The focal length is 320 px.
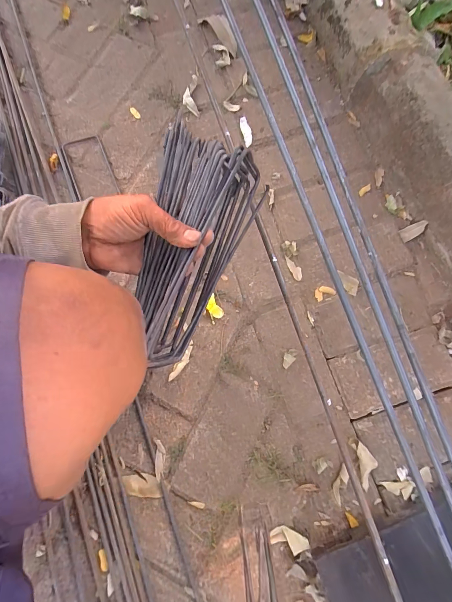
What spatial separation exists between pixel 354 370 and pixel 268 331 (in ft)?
0.528

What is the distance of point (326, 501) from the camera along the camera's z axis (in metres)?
0.500

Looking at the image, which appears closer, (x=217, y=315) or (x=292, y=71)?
(x=217, y=315)

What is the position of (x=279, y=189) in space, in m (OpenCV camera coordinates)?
(0.104, -0.214, 0.607)

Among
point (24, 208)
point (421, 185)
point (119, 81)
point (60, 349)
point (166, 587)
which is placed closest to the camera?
point (60, 349)

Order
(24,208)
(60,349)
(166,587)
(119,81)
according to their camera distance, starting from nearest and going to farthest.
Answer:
1. (60,349)
2. (24,208)
3. (166,587)
4. (119,81)

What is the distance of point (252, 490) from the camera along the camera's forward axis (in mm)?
498

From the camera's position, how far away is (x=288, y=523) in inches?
19.42

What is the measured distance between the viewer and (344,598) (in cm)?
42.3

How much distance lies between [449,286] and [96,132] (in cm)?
70.2

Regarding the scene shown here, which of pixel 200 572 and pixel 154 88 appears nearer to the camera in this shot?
pixel 200 572

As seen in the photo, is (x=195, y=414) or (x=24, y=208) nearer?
(x=24, y=208)

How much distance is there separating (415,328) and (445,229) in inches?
6.88

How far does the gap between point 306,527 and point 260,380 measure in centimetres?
23.3

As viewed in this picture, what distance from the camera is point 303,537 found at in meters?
0.485

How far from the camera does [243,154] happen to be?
0.308 meters

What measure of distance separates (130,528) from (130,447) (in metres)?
0.113

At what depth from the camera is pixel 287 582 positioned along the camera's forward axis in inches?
18.57

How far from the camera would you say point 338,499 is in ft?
1.588

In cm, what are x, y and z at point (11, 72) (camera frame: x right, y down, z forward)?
(-41.6, -44.3, 61.3)

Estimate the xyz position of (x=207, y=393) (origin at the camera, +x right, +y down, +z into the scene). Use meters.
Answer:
(-0.031, 0.155, 0.530)

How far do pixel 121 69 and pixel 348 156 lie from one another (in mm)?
471

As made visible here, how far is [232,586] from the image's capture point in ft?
1.537
